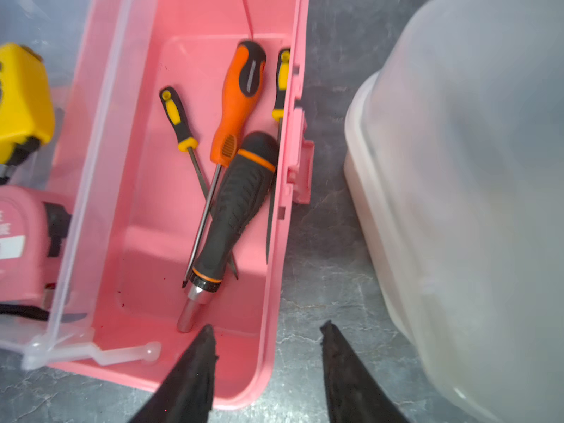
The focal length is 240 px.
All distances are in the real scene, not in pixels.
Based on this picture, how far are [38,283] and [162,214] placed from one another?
0.333ft

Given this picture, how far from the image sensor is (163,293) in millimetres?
192

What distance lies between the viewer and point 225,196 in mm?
170

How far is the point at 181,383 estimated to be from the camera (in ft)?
0.218

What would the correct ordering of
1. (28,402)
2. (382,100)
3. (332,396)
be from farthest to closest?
(28,402) → (382,100) → (332,396)

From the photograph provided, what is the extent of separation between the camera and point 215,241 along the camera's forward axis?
0.169m

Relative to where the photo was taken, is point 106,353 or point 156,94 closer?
point 106,353

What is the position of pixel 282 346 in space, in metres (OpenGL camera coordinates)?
(0.000, -0.097, -0.187)

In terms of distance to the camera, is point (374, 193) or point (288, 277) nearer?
point (374, 193)

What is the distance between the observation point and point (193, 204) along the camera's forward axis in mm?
202

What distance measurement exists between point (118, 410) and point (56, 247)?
153 millimetres

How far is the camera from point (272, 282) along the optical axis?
4.60 inches

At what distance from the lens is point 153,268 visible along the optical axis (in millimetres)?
195

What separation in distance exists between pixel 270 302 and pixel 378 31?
9.49 inches

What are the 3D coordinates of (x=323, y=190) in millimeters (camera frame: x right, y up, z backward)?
(34, 16, -202)

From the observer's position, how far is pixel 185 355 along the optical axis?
0.078 metres

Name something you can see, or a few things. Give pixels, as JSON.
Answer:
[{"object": "white toolbox", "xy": [476, 219]}]

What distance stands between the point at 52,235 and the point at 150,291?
0.311 ft
